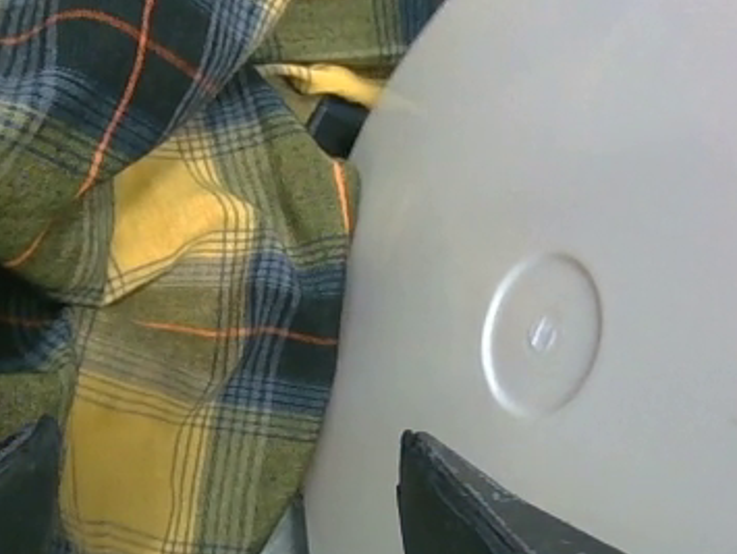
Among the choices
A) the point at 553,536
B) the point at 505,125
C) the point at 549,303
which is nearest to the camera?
the point at 553,536

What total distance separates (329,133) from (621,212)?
131mm

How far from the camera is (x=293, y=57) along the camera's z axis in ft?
0.920

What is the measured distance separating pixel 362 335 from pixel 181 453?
0.217ft

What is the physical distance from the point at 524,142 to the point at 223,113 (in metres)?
0.106

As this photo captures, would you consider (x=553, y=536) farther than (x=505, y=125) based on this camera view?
No

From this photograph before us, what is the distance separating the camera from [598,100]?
18.6 cm

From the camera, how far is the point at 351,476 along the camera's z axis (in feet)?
0.820

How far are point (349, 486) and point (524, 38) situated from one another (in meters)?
0.136

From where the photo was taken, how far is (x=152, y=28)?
0.183 meters

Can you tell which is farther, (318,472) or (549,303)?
(318,472)

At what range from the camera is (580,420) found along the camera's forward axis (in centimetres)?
17.5

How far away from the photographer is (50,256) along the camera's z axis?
0.190 metres

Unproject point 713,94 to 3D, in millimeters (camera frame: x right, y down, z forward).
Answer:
(63, -33, 163)

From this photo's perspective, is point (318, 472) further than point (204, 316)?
Yes

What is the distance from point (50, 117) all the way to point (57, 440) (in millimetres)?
65

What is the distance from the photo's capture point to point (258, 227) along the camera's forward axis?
0.250 meters

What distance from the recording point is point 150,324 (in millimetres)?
232

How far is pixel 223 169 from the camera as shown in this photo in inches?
10.19

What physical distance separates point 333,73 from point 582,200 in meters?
0.126

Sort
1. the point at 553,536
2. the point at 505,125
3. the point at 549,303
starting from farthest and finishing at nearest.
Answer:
the point at 505,125
the point at 549,303
the point at 553,536

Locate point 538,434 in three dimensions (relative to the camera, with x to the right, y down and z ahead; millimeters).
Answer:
(37, 35, 185)

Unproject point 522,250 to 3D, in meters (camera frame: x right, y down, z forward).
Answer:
(0.035, -0.006, 0.198)
